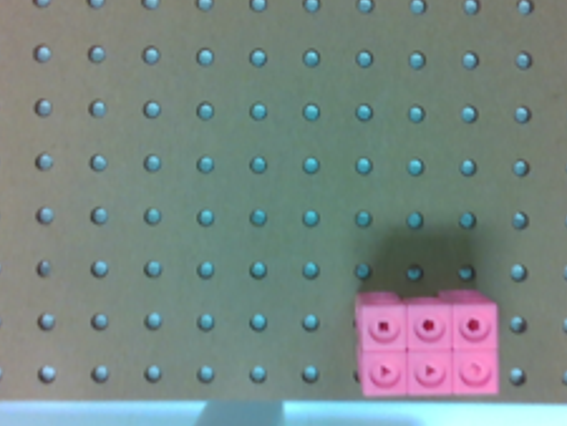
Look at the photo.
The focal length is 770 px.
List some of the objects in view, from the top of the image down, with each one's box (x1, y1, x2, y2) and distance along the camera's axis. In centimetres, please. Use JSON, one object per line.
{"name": "pink plastic block", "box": [438, 290, 499, 350], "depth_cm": 33.8}
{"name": "pink plastic block", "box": [355, 292, 406, 350], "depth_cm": 33.6}
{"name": "pink plastic block", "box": [406, 297, 451, 350], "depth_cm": 33.7}
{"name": "pink plastic block", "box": [408, 350, 454, 396], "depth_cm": 33.8}
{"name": "pink plastic block", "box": [454, 350, 499, 396], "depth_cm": 34.0}
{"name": "pink plastic block", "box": [358, 350, 408, 396], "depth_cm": 33.8}

